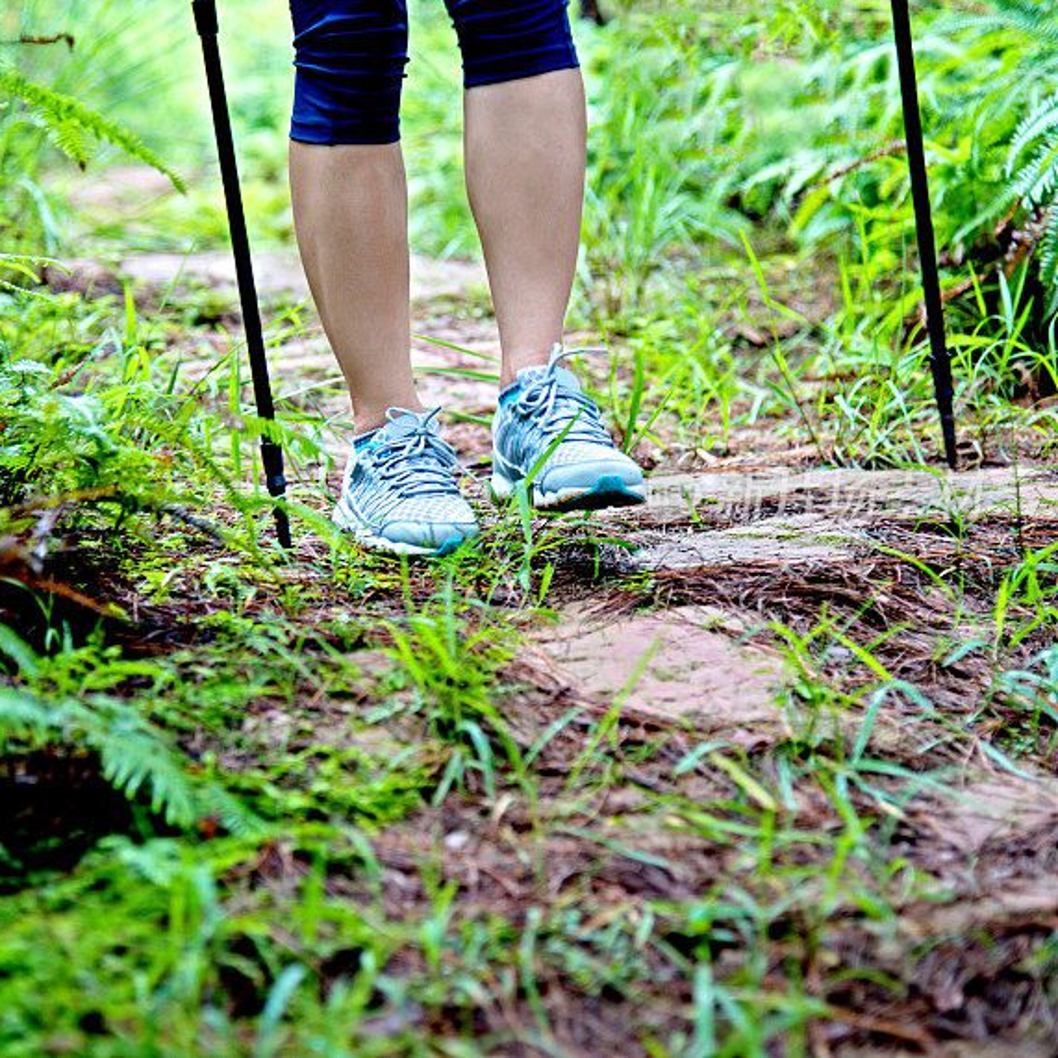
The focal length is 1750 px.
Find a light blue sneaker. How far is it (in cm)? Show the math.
Pixel: (573, 453)
Opposite edges: (508, 388), (614, 506)
Size in the image = √((614 − 508)² + (506 − 388)²) = 159 px
Physical size ≈ 16.6 cm
Distance = focal length × physical size / size in the image = 1750 × 16.6 / 159 = 182.7 cm
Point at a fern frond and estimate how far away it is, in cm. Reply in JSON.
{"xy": [37, 723], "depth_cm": 138.2}
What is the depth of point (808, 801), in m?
1.412
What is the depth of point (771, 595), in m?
1.709
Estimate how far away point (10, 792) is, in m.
1.401
